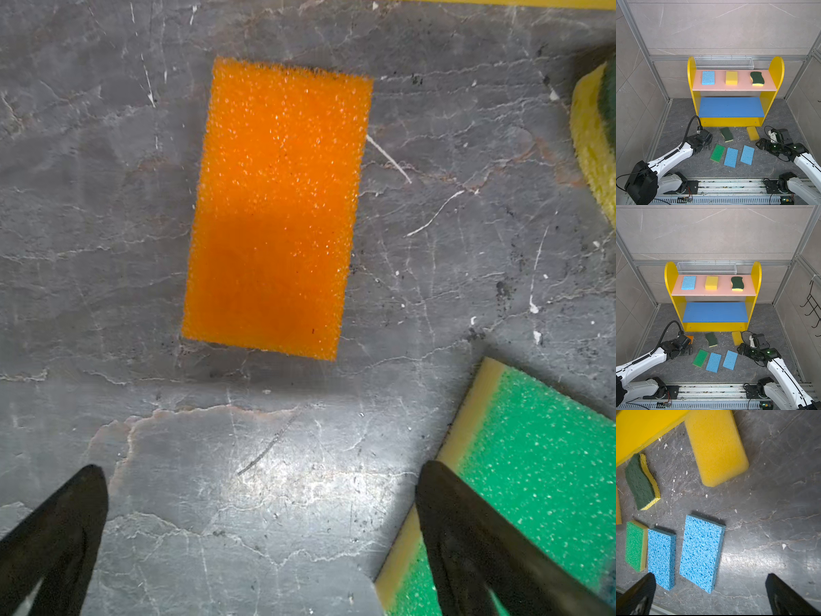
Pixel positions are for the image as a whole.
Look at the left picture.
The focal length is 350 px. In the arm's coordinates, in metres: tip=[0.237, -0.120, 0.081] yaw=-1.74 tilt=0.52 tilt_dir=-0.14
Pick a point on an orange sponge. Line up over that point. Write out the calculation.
Orange sponge: at (276, 207)
Spot straight below the gripper: (264, 416)
Gap right in the image ≈ 0.006 m
Gap up in the image ≈ 0.088 m
Image right, in the arm's axes = (cos(yaw), sin(yaw)) = (cos(-1.74), sin(-1.74)) = (-0.168, -0.986)
Image up, in the arm's axes = (-sin(yaw), cos(yaw)) = (0.986, -0.168)
Move = gap right * image right + gap up * image up = 0.006 * (-0.168, -0.986) + 0.088 * (0.986, -0.168) = (0.086, -0.021) m
New position = tip + move = (0.237, -0.120) + (0.086, -0.021) = (0.323, -0.141) m
Distance to move = sqrt(0.086^2 + (-0.021)^2) = 0.089 m
Lined up to begin with (within 0.02 m)? 0.089 >= 0.02, so no
